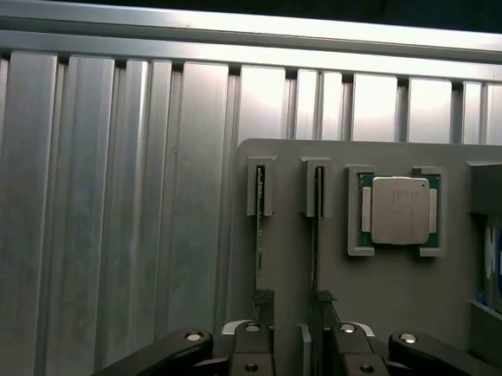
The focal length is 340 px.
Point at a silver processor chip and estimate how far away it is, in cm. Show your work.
Pixel: (401, 198)
Edge pixels: (400, 177), (400, 244)
Span in the image = 244 − 177 = 67 px
Actual span ≈ 4.3 cm
Depth = focal length × actual span ÷ span in the image = 340 × 4.3 ÷ 67 = 21.8 cm
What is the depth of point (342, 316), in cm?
22.7
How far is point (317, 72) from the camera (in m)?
0.240
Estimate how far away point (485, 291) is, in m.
0.225
